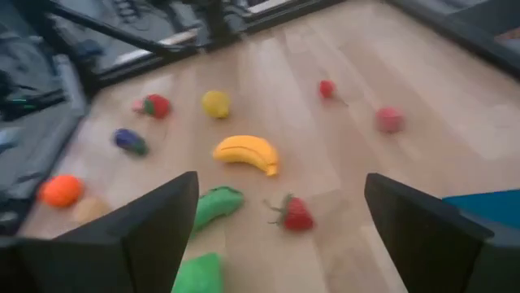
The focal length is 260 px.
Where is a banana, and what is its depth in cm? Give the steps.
Location: (244, 149)
Edge pixels: (245, 162), (253, 136)
Size in the image = √((253 - 245)² + (162 - 136)²) = 27 px
Real size ≈ 3.6 cm
Depth = focal length × real size / size in the image = 260 × 3.6 / 27 = 34.7 cm
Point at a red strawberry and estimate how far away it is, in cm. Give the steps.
Location: (295, 218)
Edge pixels: (285, 199), (295, 230)
Size in the image = √((295 - 285)² + (230 - 199)²) = 33 px
Real size ≈ 3.3 cm
Depth = focal length × real size / size in the image = 260 × 3.3 / 33 = 26.0 cm
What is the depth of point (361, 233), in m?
0.25
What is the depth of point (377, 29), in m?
0.49
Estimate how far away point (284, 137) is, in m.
0.37
